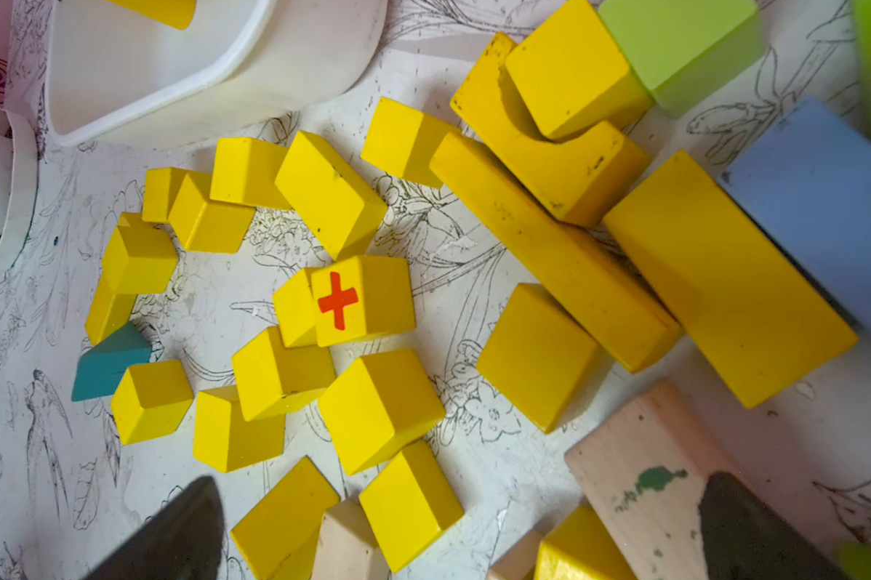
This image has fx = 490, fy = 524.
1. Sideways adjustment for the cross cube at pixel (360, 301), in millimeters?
38 millimeters to the left.
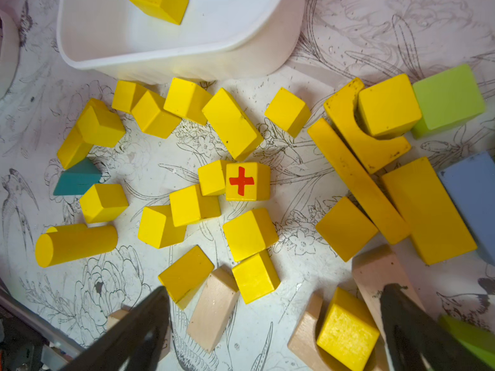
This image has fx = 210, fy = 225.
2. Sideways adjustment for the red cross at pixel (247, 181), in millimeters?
22 millimeters to the left.
